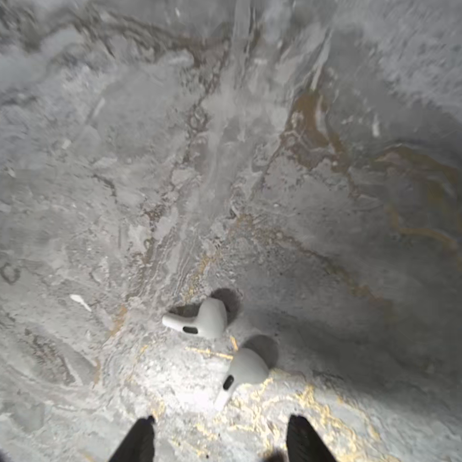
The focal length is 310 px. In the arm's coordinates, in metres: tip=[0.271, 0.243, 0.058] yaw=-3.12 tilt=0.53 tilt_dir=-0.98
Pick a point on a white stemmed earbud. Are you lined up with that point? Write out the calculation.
White stemmed earbud: pixel (207, 326)
Going straight down, the gripper lands at: (245, 383)
Offset right in the picture ≈ -0.015 m
Offset up in the picture ≈ 0.023 m
Picture right, in the arm's axes = (cos(yaw), sin(yaw)) = (cos(-3.12), sin(-3.12)) = (-1.000, -0.022)
Picture up, in the arm's axes = (-sin(yaw), cos(yaw)) = (0.022, -1.000)
Move = offset right · picture right + offset up · picture up = -0.015 · (-1.000, -0.022) + 0.023 · (0.022, -1.000) = (0.016, -0.023) m
Target = tip + move = (0.271, 0.243) + (0.016, -0.023) = (0.287, 0.220) m
Length of the move = √(0.016² + (-0.023)²) = 0.028 m
Lined up (within 0.02 m)? 0.028 ≥ 0.02, so no
